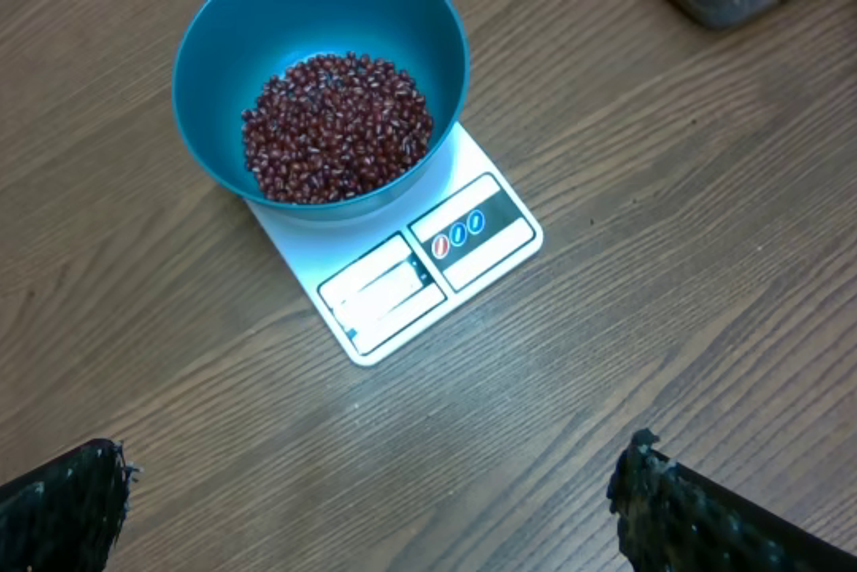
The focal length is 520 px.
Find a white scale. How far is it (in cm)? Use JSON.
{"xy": [394, 264], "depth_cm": 34.3}
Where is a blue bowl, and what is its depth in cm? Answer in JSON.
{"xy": [249, 37], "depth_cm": 33.3}
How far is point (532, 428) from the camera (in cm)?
32.9
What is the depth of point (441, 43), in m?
0.31
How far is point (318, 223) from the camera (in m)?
0.35
